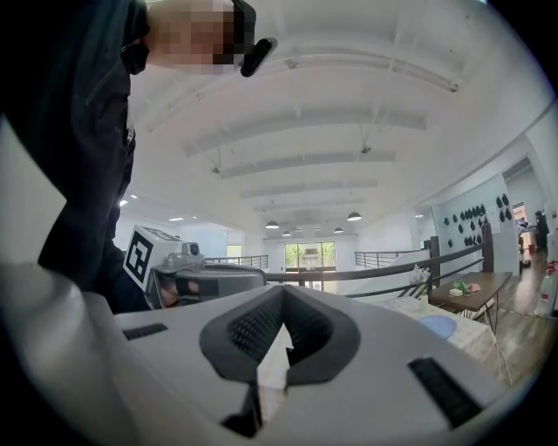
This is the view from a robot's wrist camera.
When the spot at pixel (344, 163) and the spot at pixel (292, 258) are compared by camera distance, the farther is the spot at pixel (292, 258).
The photo places the spot at pixel (392, 222) at a depth of 383 centimeters.
The camera sees the spot at pixel (222, 169) at a depth of 383 centimeters.
